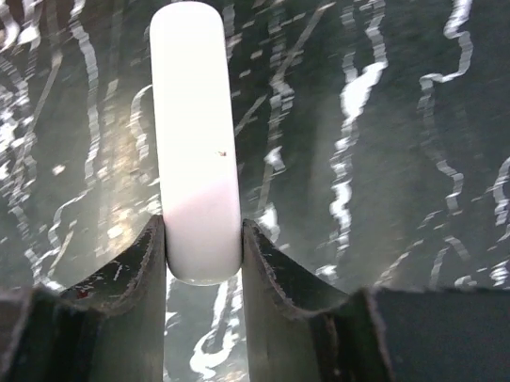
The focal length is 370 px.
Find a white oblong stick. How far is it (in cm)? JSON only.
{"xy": [191, 85], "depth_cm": 13.2}
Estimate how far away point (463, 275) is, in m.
0.198
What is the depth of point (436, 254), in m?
0.197
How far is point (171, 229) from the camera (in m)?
0.133
